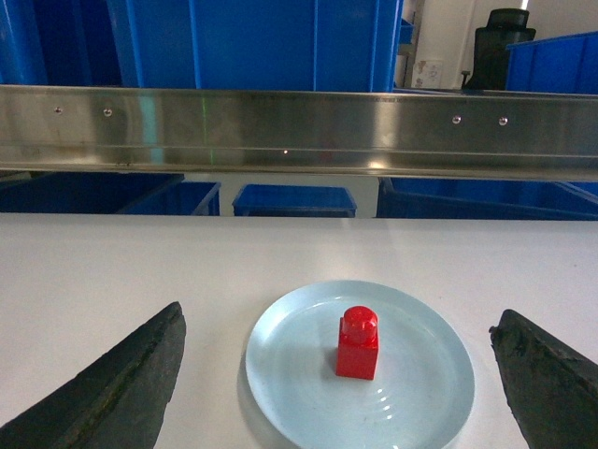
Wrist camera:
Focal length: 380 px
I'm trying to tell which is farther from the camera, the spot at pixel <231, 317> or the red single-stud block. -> spot at pixel <231, 317>
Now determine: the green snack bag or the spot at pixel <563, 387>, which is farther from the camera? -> not in this picture
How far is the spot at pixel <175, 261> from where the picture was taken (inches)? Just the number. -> 17.7
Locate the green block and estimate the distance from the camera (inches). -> no green block in view
